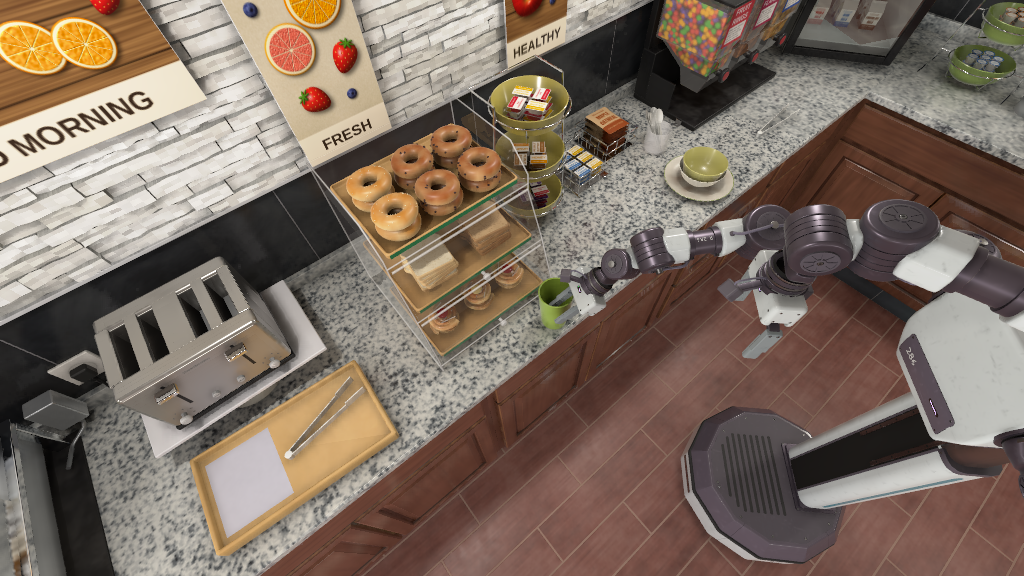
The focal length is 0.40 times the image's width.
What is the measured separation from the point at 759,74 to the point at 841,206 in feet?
2.63

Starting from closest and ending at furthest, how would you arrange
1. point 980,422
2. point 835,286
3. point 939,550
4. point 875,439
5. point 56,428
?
point 980,422 → point 56,428 → point 875,439 → point 939,550 → point 835,286

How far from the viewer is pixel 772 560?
4.918ft

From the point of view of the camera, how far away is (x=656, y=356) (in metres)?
2.11

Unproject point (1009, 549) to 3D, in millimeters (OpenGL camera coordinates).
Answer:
(1886, -991, -1635)

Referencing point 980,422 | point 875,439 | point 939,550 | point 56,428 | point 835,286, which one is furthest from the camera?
point 835,286

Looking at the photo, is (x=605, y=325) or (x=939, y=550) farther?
(x=939, y=550)

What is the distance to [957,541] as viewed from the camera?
5.430 feet

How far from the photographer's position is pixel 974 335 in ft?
2.40

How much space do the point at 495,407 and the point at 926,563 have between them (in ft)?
5.76

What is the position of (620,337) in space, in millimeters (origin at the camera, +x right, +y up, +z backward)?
(452, -206, -1797)

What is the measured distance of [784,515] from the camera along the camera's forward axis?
59.19 inches

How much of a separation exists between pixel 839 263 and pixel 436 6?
986 mm

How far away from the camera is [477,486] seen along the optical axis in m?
1.82

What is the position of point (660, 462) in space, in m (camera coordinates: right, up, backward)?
(0.637, -0.748, -1.849)

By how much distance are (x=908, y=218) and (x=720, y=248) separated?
380 millimetres

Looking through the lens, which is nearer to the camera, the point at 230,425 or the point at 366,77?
the point at 366,77

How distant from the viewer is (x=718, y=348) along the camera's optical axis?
2.12 m

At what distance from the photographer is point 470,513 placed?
1769 mm

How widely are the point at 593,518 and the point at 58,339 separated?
5.759 ft

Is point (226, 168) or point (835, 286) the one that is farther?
point (835, 286)

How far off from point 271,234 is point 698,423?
1.83 metres

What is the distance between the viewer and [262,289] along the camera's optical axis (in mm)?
1239
